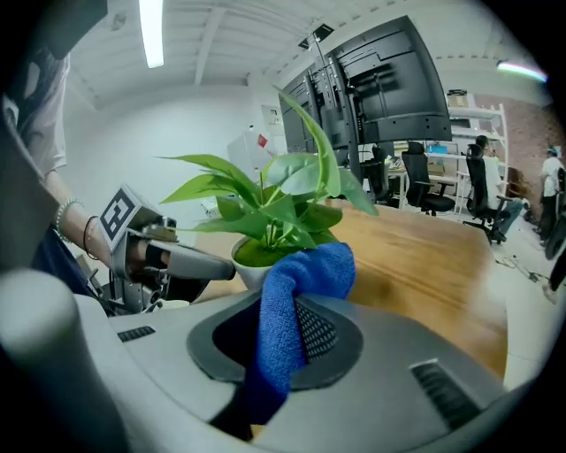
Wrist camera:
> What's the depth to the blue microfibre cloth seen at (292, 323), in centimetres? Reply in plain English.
Maybe 7.5cm.
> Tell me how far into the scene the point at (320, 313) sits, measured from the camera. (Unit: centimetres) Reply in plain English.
Roughly 6.7cm from the viewpoint.
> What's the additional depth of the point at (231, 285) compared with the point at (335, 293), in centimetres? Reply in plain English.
Around 11.2cm deeper.
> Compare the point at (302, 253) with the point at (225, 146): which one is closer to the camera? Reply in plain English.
The point at (302, 253) is in front.
